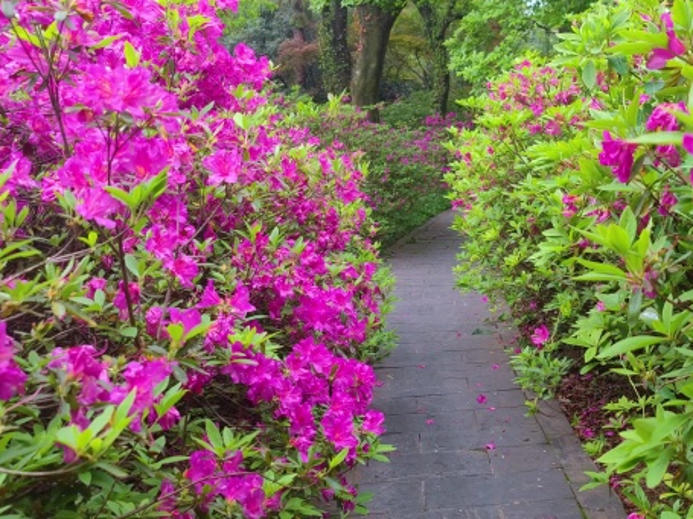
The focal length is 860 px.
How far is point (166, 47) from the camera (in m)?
1.709
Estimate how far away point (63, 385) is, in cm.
112.2
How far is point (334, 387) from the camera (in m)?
1.734
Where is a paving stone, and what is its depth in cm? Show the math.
Pixel: (497, 489)
Endpoints: (425, 493), (567, 484)
Size in pixels = sqrt((567 - 425)^2 + (493 - 484)^2) = 142 px
Physical size ≈ 34.6 cm
Distance from the camera = focal length * physical size / size in pixels = 860 * 34.6 / 142 = 209.5 cm
